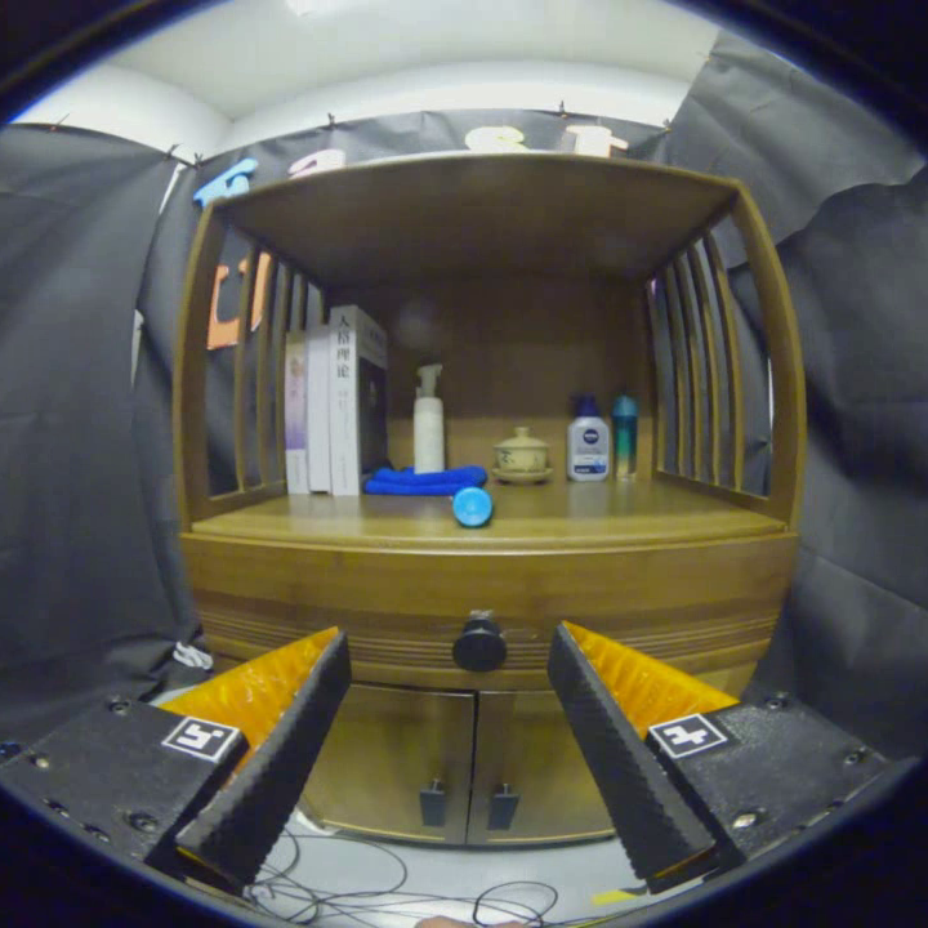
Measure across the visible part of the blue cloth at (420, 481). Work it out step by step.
Actual size ≈ 14.7 cm
Endpoints: (367, 482), (485, 480)
Size in pixels = sqrt((485 - 367)^2 + (482 - 480)^2) = 118 px
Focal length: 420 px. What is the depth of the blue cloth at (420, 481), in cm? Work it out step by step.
Depth = focal length * actual size / size in pixels = 420 * 14.7 / 118 = 52.3 cm
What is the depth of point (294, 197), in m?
0.309
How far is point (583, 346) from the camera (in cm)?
60.2
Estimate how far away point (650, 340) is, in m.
0.575
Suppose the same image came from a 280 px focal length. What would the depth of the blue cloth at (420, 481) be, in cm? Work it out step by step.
Depth = focal length * actual size / size in pixels = 280 * 14.7 / 118 = 34.9 cm
